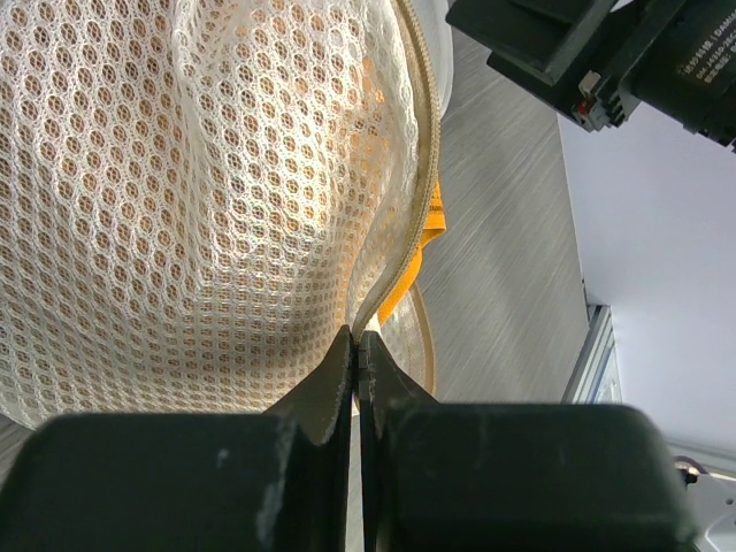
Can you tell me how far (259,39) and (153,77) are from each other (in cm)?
3.2

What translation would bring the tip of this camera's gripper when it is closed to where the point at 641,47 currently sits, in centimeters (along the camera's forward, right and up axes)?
(5.8, 13.0, 12.6)

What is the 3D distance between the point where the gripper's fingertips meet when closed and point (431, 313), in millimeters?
176

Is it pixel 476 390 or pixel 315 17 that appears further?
pixel 476 390

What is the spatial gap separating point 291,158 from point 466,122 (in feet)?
0.825

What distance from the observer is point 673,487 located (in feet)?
0.101

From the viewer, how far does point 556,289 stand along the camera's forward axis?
530 millimetres

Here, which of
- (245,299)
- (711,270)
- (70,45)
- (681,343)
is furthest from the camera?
(681,343)

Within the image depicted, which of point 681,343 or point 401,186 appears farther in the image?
point 681,343

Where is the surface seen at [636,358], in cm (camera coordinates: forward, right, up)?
(75.1, 44.9, -13.4)

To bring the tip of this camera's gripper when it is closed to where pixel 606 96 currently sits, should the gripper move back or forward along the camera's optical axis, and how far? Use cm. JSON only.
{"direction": "forward", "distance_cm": 7.4}

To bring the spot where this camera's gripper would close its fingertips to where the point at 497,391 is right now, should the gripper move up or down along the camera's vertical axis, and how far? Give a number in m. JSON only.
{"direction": "down", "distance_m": 0.085}

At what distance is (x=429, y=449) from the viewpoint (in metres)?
0.032

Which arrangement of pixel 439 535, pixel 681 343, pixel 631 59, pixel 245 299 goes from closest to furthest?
pixel 439 535
pixel 245 299
pixel 631 59
pixel 681 343

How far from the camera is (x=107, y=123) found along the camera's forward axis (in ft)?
0.411

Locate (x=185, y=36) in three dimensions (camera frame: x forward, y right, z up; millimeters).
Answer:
(121, -49, 65)

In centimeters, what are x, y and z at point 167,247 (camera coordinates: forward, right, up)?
(13.7, -6.2, 0.9)

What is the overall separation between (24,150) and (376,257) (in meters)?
0.099

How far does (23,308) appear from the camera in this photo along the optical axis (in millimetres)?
127

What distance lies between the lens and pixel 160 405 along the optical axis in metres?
0.152

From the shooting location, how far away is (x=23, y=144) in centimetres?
11.6

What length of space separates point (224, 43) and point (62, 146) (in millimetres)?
52

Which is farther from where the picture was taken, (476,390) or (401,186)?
(476,390)

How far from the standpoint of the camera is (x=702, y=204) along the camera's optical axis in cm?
56.4

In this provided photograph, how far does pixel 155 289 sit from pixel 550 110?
48.7 centimetres

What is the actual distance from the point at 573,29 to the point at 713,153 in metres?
0.447

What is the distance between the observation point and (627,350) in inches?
29.63
